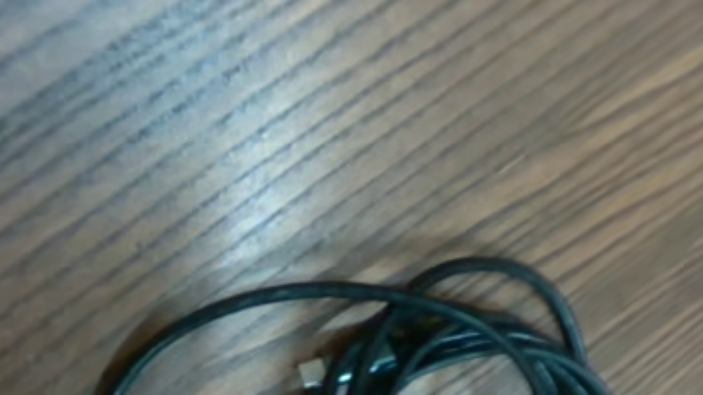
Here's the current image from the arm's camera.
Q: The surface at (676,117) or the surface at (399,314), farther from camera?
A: The surface at (676,117).
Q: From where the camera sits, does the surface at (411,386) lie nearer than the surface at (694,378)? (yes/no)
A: Yes.
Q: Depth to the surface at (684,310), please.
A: 0.233 meters.
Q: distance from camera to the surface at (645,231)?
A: 0.227 meters.
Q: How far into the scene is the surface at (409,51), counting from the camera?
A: 0.200 meters.
